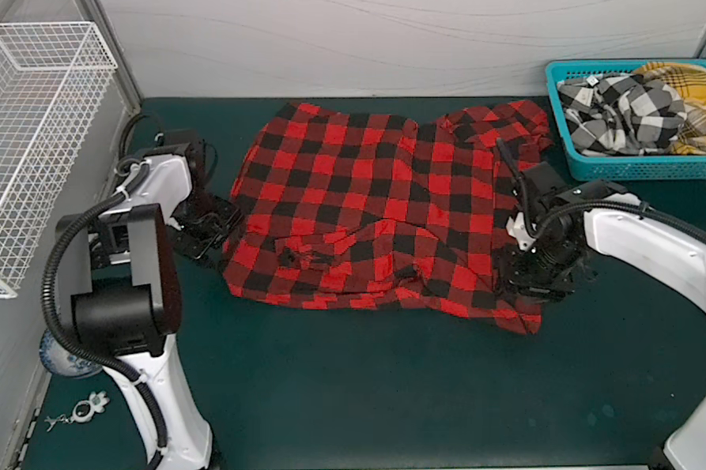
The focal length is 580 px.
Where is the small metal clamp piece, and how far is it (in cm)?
(83, 411), 81.8 cm
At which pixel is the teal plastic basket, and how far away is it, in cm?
(596, 167), 105.6 cm
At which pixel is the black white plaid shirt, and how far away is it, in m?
(605, 114), 1.126 m
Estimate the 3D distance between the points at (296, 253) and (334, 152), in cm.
24.6
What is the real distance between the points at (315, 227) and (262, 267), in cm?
11.3
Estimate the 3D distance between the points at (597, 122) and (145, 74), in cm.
93.4
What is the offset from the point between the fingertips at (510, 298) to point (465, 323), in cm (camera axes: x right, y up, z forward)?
-6.8, -4.3, 1.8
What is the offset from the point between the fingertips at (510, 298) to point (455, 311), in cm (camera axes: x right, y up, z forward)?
-8.1, -3.0, 3.6
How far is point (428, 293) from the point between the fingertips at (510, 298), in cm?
12.8
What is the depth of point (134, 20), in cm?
111.6
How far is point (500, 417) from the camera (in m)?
0.83
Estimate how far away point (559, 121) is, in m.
1.07
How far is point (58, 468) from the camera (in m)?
0.82
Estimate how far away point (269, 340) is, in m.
0.93
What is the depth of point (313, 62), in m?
1.20
